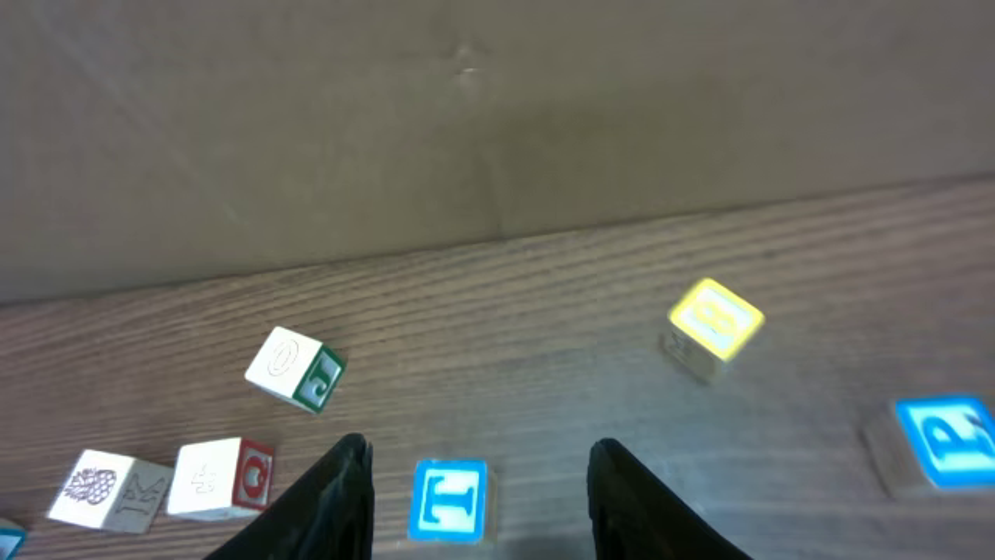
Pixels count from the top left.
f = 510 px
(1) how far left-right is the red-faced cube located at (219, 492) relative to the hand
I need it in cm. Format: JSON Use signs: + is right.
Solution: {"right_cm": -11.7}
(2) how far left-right is the green-faced cube located at (296, 367) relative to the hand
I need it in cm. Format: JSON Count right as positive.
Solution: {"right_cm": -9.5}
(3) how far left-right is the blue cube located at (446, 520) relative to the hand
I need it in cm. Format: JSON Count right as positive.
Solution: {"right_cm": -1.8}
(4) Determine if the end effector, advanced 4 cm along its pointing direction, would still be short of the red-faced cube located at (219, 492). Format: JSON
Solution: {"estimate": true}
(5) how far is the green-faced cube located at (296, 367) in front of gripper along the direction its pointing
I need it in cm. Format: JSON
Solution: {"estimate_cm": 12.8}
